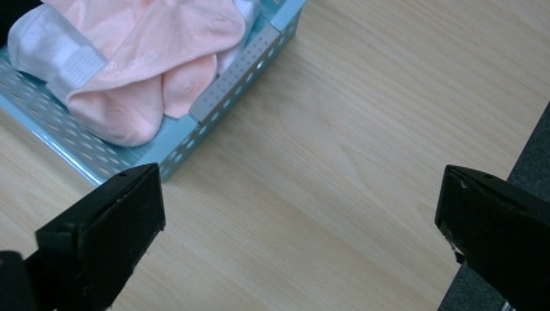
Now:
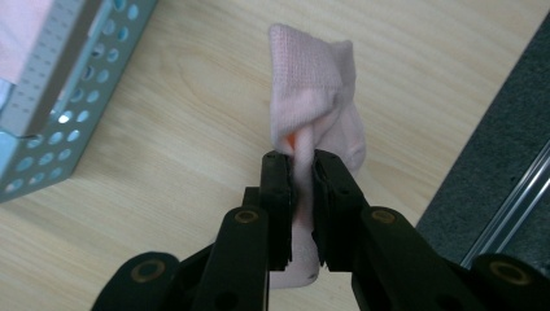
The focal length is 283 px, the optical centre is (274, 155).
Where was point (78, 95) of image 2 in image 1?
[213, 111]
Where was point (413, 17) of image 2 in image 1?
[450, 101]
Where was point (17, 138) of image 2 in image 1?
[198, 122]
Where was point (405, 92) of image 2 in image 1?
[446, 152]
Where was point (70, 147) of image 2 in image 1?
[184, 152]
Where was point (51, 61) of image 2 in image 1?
[238, 76]
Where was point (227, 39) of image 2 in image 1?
[317, 95]
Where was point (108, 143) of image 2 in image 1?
[205, 158]
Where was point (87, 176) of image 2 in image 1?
[179, 184]
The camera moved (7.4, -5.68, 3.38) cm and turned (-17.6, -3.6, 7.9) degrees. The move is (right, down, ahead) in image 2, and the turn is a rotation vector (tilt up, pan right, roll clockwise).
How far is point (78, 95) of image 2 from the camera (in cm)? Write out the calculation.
Same point in image 1: (213, 111)
Lens distortion: small
With the camera's turn undone = (213, 111) rotated by (17.6, 3.6, -7.9) degrees = (214, 25)
Disparity in x = 214 - 78 = 136 px
Pixels from centre = 214 - 274 = -60 px
Depth = (focal length · move right - pixels from centre · move ahead) / disparity = (283 · 7.4 - (-60) · 3.38) / 136 = (2094.2 - (-202.8)) / 136 = 2297 / 136 = 16.9 cm
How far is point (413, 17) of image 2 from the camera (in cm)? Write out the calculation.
Same point in image 1: (450, 101)
Lens distortion: small
With the camera's turn undone = (450, 101) rotated by (17.6, 3.6, -7.9) degrees = (485, -34)
Disparity in x = 485 - 413 = 72 px
Pixels from centre = 485 - 274 = 211 px
Depth = (focal length · move right - pixels from centre · move ahead) / disparity = (283 · 7.4 - 211 · 3.38) / 72 = (2094.2 - 713.18) / 72 = 1381.02 / 72 = 19.2 cm
